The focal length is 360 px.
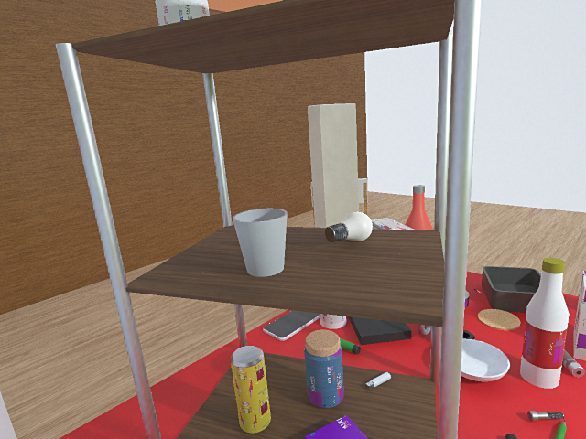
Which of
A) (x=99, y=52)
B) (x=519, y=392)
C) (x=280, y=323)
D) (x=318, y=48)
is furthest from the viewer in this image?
(x=280, y=323)

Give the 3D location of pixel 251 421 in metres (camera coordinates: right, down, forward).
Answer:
(-0.067, 0.323, 0.571)

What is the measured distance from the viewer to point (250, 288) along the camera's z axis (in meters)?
0.436

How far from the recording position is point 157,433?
20.74 inches

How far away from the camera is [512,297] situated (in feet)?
2.833

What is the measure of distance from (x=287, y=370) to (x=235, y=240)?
301 mm

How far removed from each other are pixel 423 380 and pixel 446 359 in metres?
0.385

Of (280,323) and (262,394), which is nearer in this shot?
(262,394)

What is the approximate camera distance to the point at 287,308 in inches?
15.36

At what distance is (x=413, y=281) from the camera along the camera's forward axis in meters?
0.422

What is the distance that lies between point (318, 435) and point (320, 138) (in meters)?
1.531

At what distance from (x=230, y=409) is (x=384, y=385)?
0.932 feet

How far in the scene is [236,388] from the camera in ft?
1.849

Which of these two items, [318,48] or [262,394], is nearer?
[318,48]

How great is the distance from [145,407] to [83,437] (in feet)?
0.667

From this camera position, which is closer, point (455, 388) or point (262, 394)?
point (455, 388)

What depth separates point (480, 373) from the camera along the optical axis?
0.674 metres

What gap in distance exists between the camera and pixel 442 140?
21.36 inches

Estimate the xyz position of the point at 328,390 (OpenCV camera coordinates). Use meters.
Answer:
(0.060, 0.291, 0.605)

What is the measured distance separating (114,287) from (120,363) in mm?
1985

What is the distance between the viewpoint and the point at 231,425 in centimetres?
60.1

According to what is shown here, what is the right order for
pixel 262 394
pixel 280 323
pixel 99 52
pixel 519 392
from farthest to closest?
pixel 280 323 > pixel 519 392 > pixel 262 394 > pixel 99 52

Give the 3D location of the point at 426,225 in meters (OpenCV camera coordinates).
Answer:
(0.350, 0.016, 0.937)
